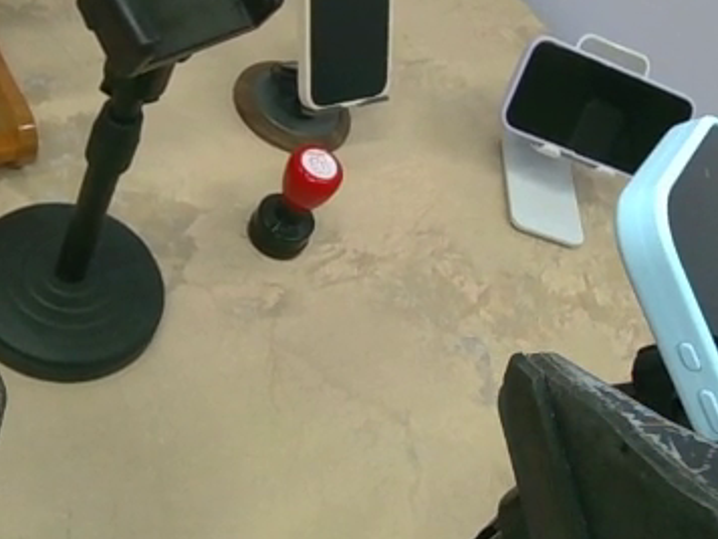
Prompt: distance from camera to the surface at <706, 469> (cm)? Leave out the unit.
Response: 9.8

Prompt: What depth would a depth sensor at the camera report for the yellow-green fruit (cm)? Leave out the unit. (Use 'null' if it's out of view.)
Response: null

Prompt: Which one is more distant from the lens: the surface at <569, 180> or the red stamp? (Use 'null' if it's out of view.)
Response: surface at <569, 180>

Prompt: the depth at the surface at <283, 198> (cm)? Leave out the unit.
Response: 54.4

